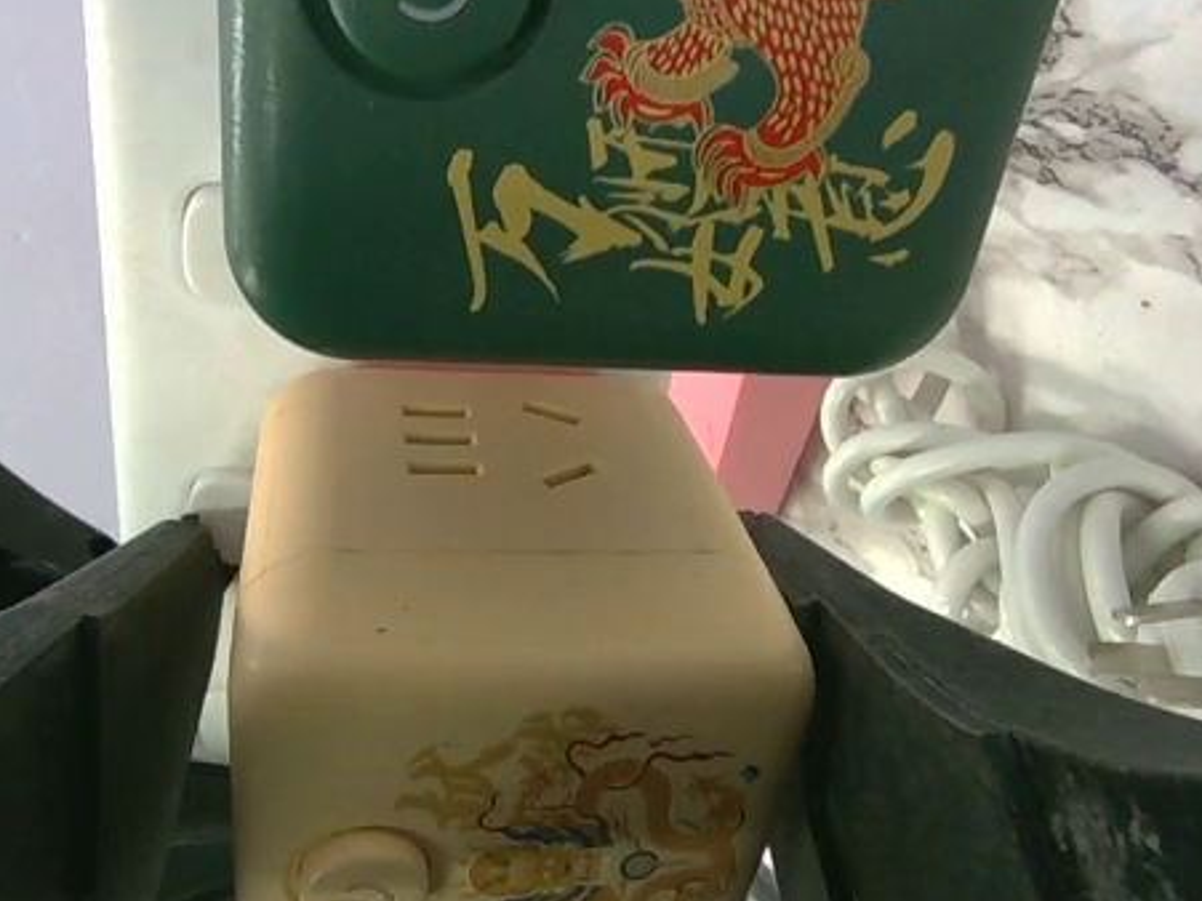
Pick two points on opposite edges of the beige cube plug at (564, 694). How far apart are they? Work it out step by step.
Physical size ≈ 5.3 cm
Edges: (233, 694), (811, 694)
Size in the image = 811 - 233 = 578 px
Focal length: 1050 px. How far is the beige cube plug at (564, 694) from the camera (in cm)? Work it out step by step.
Depth = focal length * physical size / size in the image = 1050 * 5.3 / 578 = 9.6 cm
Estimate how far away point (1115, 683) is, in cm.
18.8
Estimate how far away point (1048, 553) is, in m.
0.21
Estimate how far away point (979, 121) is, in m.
0.09
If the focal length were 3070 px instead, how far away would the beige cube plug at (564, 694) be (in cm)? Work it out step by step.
Depth = focal length * physical size / size in the image = 3070 * 5.3 / 578 = 28.2 cm
